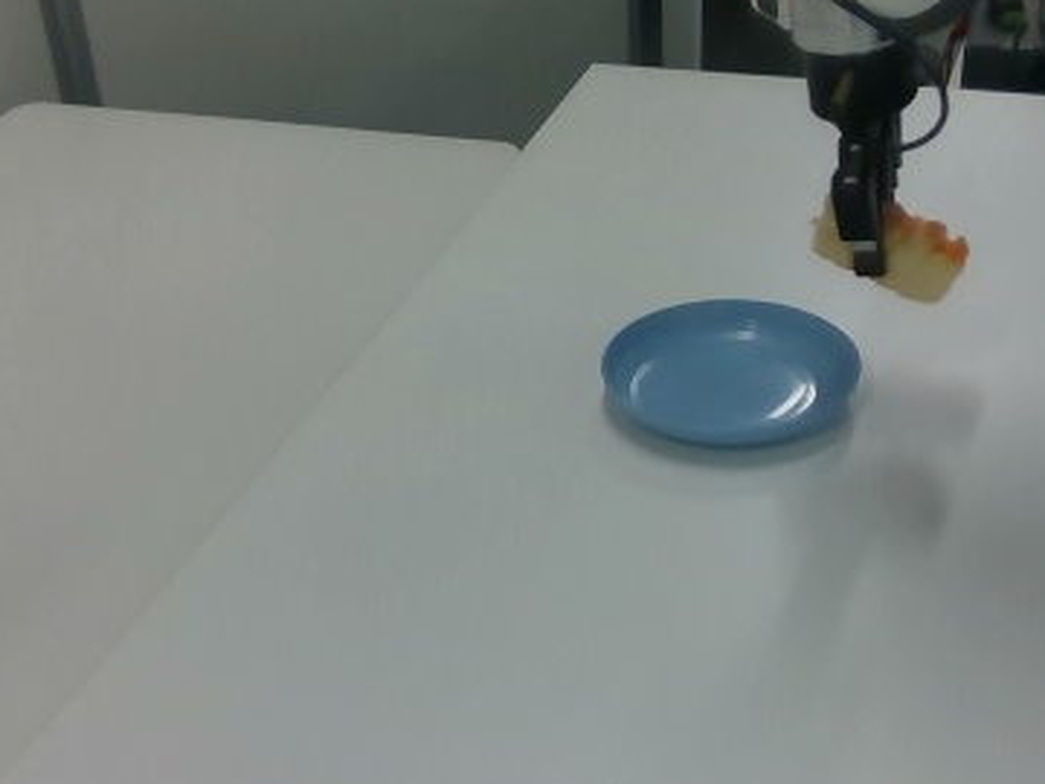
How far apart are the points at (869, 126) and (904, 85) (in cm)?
3.5
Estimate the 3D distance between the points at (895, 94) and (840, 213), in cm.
8.7
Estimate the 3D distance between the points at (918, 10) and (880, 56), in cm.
16.2
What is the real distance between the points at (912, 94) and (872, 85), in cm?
4.1
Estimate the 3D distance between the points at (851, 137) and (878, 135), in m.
0.03
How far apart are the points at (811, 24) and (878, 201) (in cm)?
14.4
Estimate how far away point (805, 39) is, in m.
1.19
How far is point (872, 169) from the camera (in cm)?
123.6
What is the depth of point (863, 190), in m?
1.21
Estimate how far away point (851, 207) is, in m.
1.23
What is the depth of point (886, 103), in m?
1.20
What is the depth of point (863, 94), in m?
1.20
